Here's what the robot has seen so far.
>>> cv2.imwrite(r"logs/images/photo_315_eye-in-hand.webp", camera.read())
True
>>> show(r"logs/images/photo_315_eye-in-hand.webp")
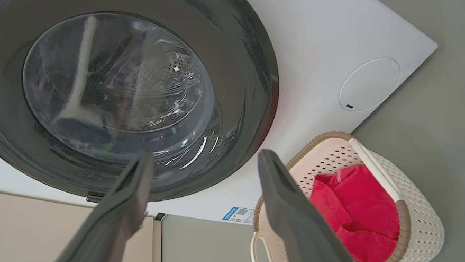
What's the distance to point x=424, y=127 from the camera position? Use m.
0.488 metres
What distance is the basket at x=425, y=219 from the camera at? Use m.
0.356 metres
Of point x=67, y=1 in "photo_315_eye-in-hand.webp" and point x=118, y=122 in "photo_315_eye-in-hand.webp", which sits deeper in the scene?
point x=118, y=122 in "photo_315_eye-in-hand.webp"
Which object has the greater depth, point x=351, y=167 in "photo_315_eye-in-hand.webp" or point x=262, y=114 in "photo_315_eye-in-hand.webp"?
point x=351, y=167 in "photo_315_eye-in-hand.webp"
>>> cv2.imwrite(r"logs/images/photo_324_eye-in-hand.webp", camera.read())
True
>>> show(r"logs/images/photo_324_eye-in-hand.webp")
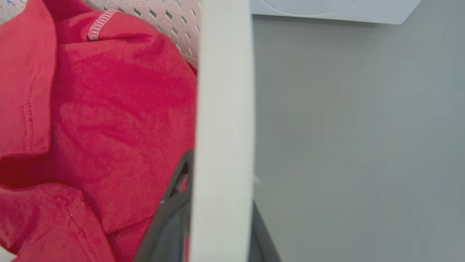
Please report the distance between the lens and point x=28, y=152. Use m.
0.137 metres
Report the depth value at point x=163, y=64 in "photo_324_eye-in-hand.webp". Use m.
0.153 metres
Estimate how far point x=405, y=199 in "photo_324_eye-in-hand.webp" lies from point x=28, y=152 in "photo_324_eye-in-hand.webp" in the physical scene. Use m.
0.242 metres
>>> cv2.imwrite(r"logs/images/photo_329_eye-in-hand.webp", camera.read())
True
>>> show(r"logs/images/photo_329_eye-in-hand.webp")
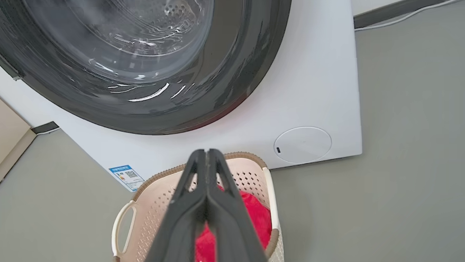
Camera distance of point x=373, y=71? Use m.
0.771 metres
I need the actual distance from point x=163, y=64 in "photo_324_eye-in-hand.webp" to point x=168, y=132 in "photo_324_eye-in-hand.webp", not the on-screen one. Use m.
0.041 metres
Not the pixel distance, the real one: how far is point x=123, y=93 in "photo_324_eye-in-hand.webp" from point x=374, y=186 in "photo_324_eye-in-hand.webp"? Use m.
0.181 metres
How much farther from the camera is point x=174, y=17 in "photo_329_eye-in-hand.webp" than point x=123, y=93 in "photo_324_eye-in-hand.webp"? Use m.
0.261 metres
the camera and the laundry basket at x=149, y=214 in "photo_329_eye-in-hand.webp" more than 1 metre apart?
no
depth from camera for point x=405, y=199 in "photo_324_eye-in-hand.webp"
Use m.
0.187 metres
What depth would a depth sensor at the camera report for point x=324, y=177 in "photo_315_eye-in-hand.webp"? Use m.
0.551 metres
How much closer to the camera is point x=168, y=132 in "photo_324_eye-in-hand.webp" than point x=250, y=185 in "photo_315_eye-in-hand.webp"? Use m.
0.473 metres
